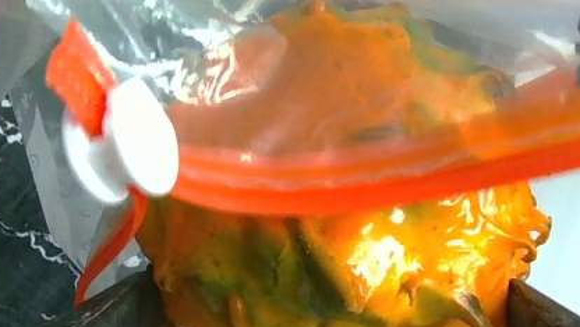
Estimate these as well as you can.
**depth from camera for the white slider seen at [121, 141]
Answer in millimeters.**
Depth: 79 millimeters.

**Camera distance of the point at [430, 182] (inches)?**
Roughly 3.5 inches.

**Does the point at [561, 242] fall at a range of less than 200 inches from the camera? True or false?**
True.

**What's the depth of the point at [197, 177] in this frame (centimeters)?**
Around 8.7 centimeters.

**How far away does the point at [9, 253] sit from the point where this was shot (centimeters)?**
Approximately 30.5 centimeters.

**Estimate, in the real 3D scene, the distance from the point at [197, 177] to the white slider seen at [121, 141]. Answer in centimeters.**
The distance is about 1.3 centimeters.

